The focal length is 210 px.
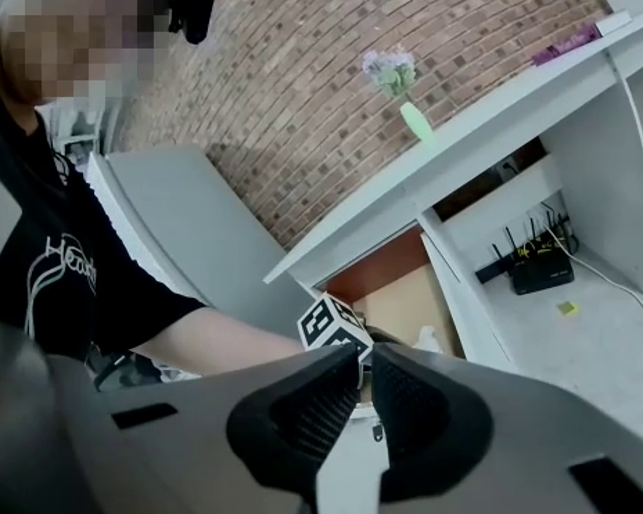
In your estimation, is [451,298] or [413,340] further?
[413,340]

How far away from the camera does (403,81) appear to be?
0.489 m

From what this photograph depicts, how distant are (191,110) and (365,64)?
109.6cm

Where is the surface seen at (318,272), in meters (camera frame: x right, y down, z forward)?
(-0.009, 0.036, 0.496)

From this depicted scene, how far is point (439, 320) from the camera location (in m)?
0.385

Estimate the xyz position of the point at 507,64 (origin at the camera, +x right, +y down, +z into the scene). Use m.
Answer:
(0.737, -0.798, 0.437)

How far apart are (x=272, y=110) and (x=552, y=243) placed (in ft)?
4.859

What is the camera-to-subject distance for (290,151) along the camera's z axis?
38.02 inches

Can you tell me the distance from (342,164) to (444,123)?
1.595 feet

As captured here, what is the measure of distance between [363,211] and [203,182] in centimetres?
96.1

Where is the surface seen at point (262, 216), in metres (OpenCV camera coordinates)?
(-0.346, -0.228, 1.211)

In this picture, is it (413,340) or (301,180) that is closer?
(413,340)

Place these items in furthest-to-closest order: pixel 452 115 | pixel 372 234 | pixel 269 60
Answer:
1. pixel 269 60
2. pixel 452 115
3. pixel 372 234

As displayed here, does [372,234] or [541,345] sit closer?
[372,234]

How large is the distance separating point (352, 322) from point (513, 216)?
33.47 inches

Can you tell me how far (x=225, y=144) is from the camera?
3.493 ft

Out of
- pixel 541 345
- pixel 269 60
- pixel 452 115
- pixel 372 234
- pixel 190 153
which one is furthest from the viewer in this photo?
pixel 190 153

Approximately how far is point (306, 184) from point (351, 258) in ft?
2.278

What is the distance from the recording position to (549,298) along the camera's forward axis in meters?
0.528

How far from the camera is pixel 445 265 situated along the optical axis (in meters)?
0.368

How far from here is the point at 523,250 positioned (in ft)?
2.292

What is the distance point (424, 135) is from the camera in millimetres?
560

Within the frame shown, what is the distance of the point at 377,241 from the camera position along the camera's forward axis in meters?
0.406
